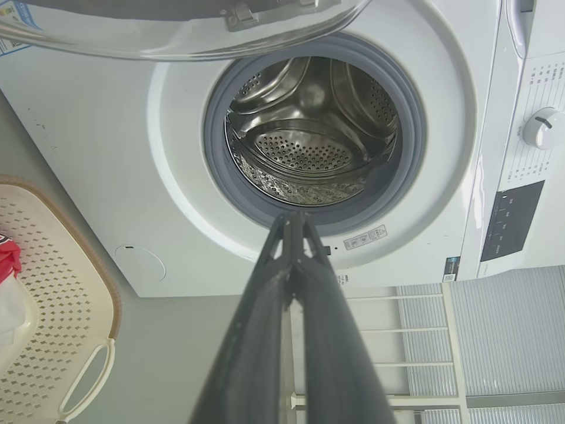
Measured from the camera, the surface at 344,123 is 79 centimetres away.
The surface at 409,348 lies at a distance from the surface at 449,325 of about 28 centimetres.
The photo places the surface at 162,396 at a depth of 79 centimetres.
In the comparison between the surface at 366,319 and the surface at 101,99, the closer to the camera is the surface at 101,99.
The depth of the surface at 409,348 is 172 centimetres.
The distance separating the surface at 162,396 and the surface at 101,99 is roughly 76 centimetres.
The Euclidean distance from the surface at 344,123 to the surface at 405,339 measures 151 centimetres.
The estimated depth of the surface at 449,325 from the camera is 161 centimetres.
